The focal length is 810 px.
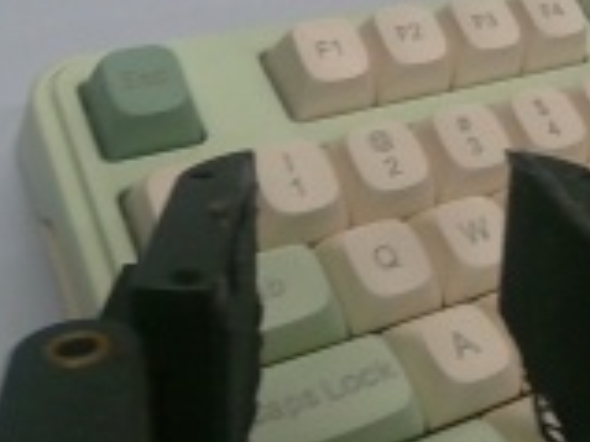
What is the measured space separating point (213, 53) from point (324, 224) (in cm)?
4.8

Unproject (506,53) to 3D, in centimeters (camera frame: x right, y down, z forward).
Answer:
(4.5, -3.6, 17.2)

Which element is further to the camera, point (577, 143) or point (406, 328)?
point (577, 143)

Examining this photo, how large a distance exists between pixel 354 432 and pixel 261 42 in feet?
0.29

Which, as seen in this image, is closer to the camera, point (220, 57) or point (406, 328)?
point (406, 328)

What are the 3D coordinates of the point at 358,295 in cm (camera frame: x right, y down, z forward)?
(1.0, 1.2, 13.3)

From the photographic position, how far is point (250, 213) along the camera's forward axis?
0.10 meters

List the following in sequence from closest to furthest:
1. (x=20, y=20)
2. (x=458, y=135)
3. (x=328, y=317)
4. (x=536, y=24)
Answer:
(x=328, y=317), (x=458, y=135), (x=536, y=24), (x=20, y=20)

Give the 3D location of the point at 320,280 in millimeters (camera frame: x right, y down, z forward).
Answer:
(4, 10, 131)

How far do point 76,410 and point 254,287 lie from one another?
3.4cm

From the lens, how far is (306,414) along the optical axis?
118 millimetres

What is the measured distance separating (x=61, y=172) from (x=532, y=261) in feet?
0.28

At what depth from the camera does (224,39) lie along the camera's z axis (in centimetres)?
16.8

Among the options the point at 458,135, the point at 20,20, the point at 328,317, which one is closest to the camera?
the point at 328,317

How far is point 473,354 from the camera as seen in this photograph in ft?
0.42

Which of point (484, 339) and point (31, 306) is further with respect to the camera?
point (31, 306)

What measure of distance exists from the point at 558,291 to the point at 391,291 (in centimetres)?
4.6

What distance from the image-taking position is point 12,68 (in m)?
0.20

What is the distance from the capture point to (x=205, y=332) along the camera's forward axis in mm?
75

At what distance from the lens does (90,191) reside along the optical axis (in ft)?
0.46

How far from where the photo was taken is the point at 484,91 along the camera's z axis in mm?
172

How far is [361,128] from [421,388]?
50 mm

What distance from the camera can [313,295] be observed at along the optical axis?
0.13m
